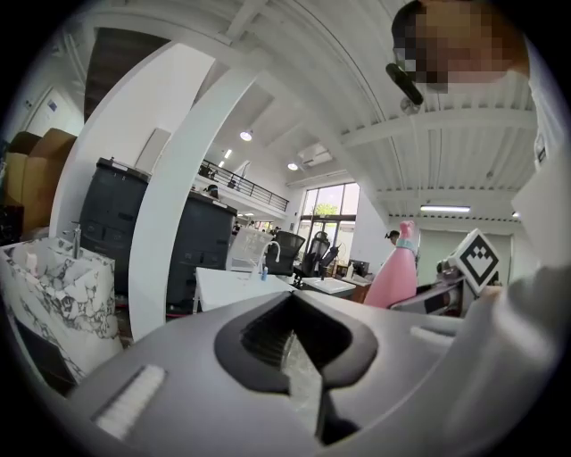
[INFO] distance camera to the spot at (258, 113): 4.0 meters
[INFO] distance camera to the spot at (365, 189): 2.6 meters
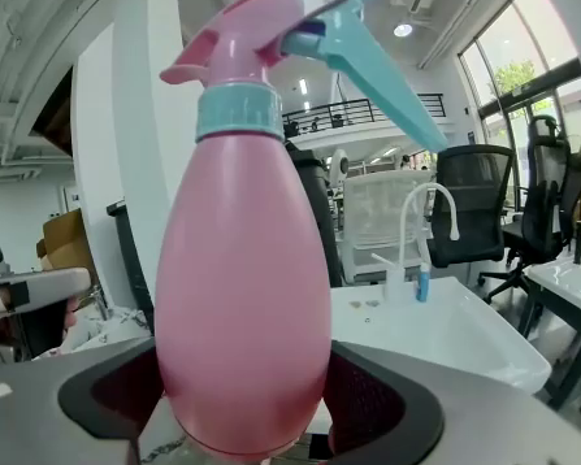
[INFO] distance camera to the spot at (117, 257): 1.0 meters
[INFO] distance camera to the spot at (74, 234): 0.9 meters
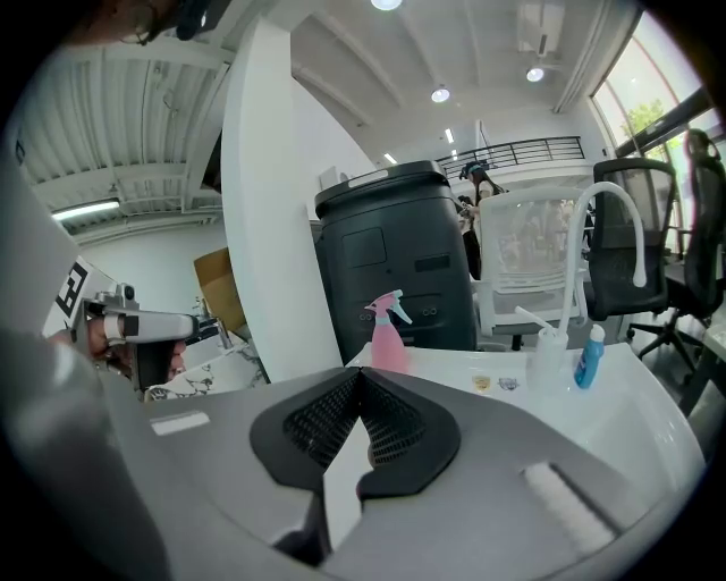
[INFO] distance camera to the spot at (236, 280): 0.5 meters
[INFO] distance camera to the spot at (270, 242): 0.5 meters
